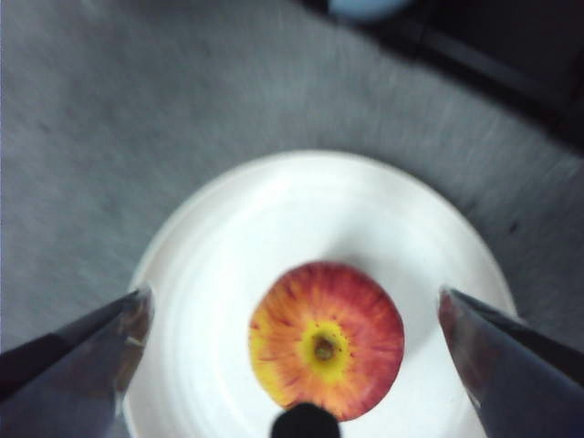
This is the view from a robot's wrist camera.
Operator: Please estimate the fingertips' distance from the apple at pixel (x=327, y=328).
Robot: Close to 42 mm.
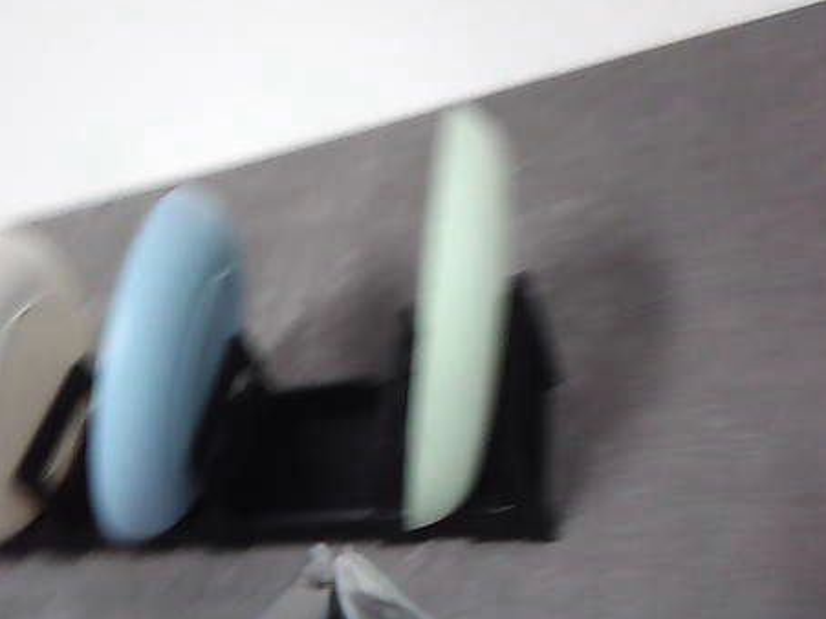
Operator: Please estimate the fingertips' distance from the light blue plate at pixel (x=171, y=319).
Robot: Close to 261 mm.
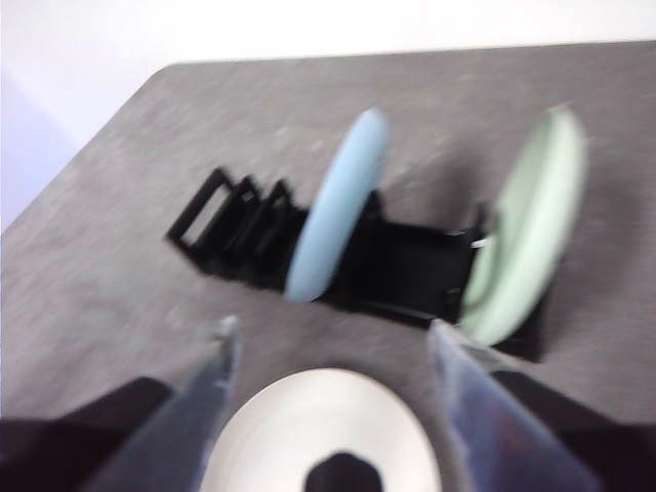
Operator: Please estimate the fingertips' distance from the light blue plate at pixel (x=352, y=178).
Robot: Close to 226 mm.
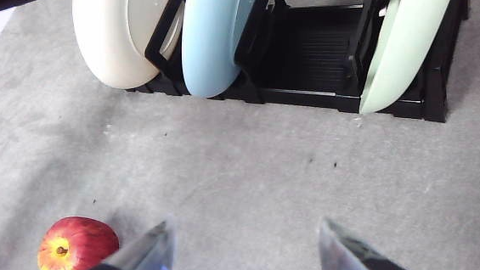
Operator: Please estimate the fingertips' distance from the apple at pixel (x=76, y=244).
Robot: Close to 304 mm.
